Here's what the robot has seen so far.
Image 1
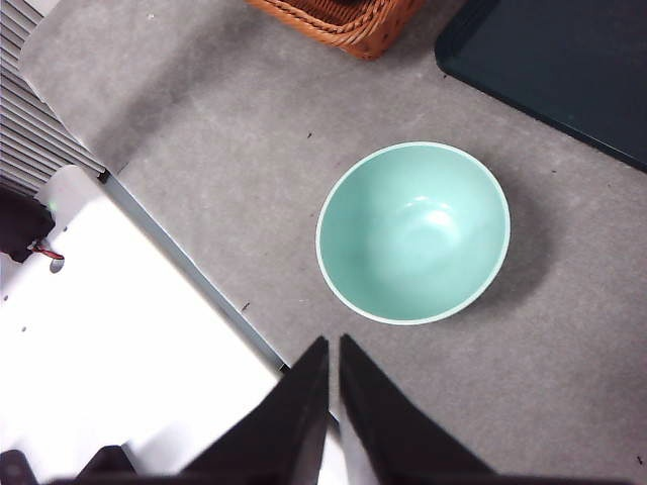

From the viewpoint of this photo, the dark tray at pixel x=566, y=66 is 0.33 meters away.
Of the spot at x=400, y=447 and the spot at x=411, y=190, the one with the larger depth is the spot at x=411, y=190.
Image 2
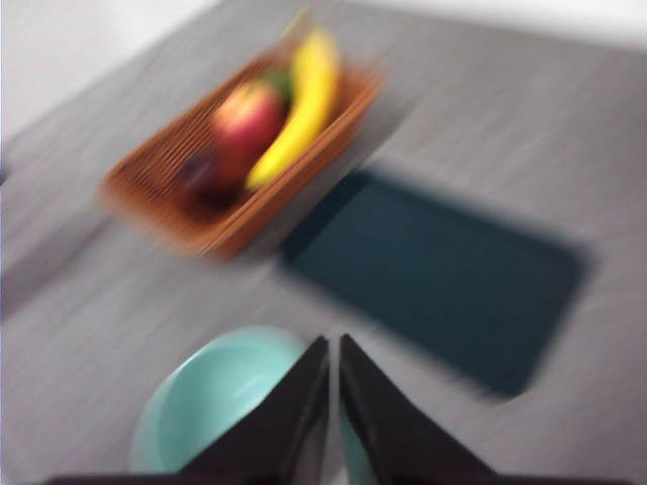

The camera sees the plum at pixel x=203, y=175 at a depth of 0.49 meters.
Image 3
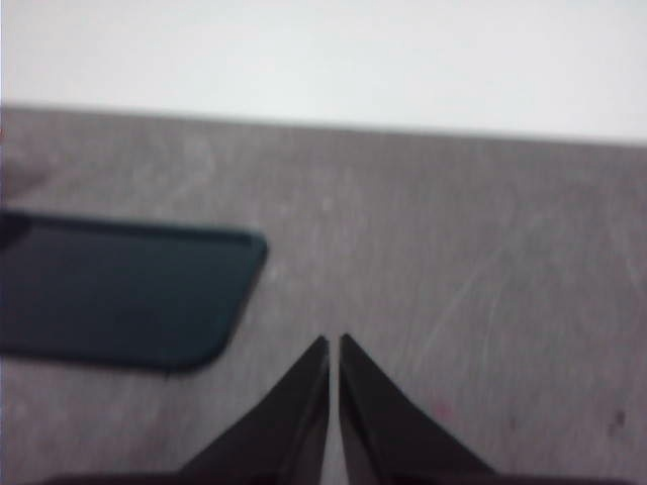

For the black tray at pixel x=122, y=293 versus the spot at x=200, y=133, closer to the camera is the black tray at pixel x=122, y=293.
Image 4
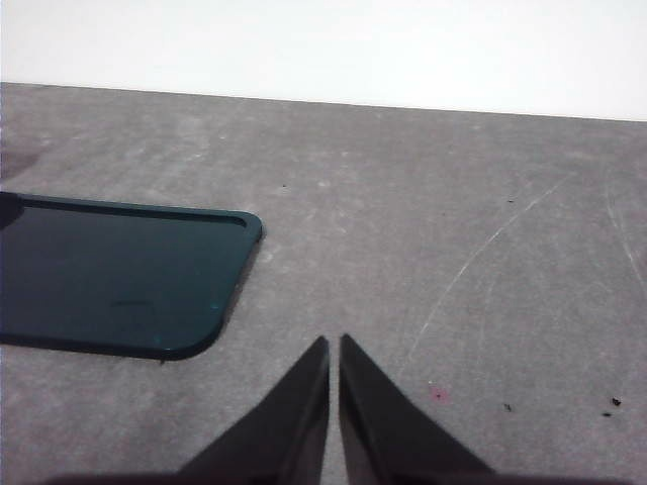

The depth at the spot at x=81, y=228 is 0.38 meters.
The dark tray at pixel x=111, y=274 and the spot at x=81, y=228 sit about 0.08 meters from each other.
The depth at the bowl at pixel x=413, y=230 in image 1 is 0.33 meters.
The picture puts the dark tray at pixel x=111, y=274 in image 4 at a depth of 0.33 meters.
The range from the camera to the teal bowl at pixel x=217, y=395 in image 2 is 0.37 meters.
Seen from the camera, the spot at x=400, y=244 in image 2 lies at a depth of 0.46 meters.
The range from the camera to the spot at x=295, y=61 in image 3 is 0.66 meters.
